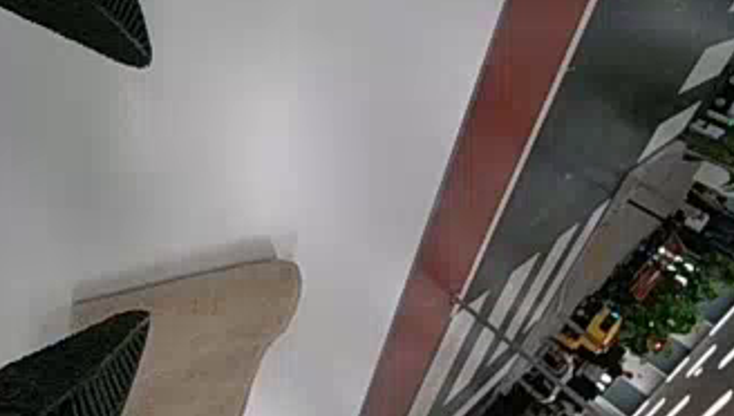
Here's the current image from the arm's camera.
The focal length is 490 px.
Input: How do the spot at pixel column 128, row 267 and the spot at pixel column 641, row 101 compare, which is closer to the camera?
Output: The spot at pixel column 128, row 267
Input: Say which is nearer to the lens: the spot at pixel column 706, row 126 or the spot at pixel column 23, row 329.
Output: The spot at pixel column 23, row 329
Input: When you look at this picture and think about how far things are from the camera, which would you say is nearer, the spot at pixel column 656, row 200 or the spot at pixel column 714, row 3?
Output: The spot at pixel column 714, row 3
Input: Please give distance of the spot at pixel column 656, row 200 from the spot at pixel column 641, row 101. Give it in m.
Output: 3.98 meters
